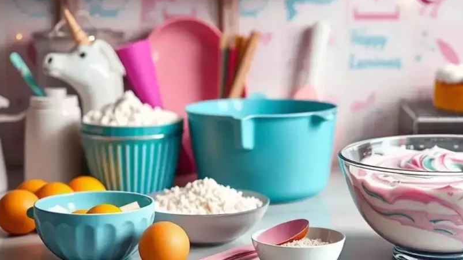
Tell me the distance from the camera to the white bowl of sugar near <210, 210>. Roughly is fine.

5 feet

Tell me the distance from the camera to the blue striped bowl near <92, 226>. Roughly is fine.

4 feet

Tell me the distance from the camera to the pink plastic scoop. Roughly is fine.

5 feet

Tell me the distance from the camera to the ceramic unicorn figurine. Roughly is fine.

6 feet

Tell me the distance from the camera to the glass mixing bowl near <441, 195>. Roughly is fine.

4 feet

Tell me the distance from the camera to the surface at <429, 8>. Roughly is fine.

6 feet

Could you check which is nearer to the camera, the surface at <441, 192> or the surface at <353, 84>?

The surface at <441, 192>

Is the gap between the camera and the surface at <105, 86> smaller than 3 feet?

No

